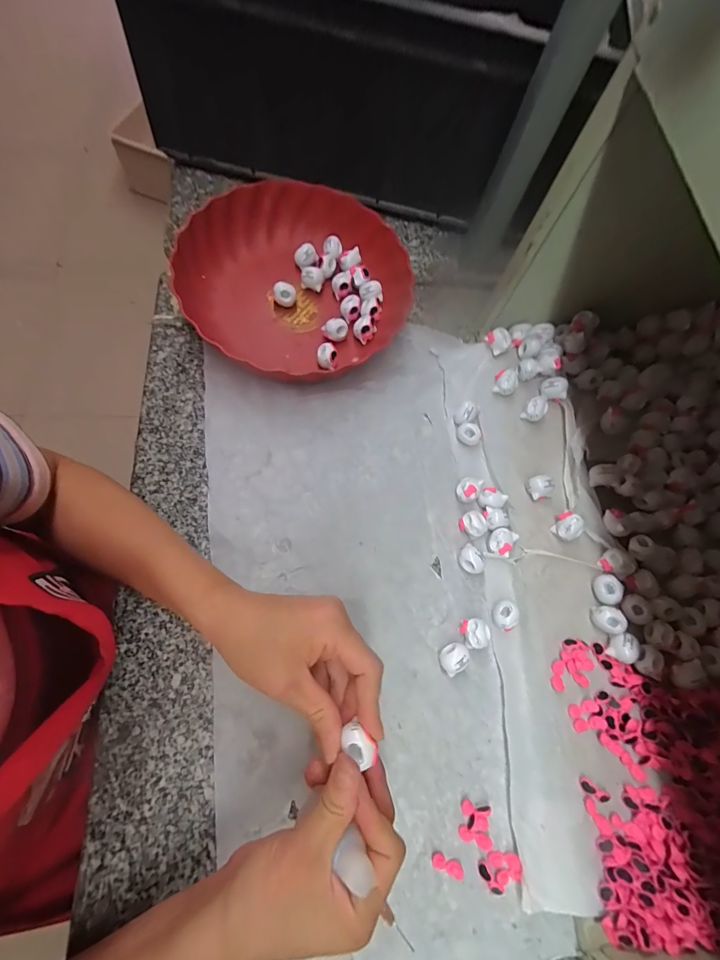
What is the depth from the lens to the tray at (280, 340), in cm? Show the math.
Opposite edges: (170, 279), (413, 279)
True span across the view ~ 26.8 cm
Span in the image = 413 - 170 = 243 px
Focal length ~ 380 px
Depth = focal length * true span / span in the image = 380 * 26.8 / 243 = 41.9 cm
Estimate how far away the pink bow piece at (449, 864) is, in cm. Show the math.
Opposite edges: (431, 857), (464, 874)
True span across the view ~ 2.8 cm
Span in the image = sqrt((464 - 431)**2 + (874 - 857)**2) = 37 px
Depth = focal length * true span / span in the image = 380 * 2.8 / 37 = 28.8 cm
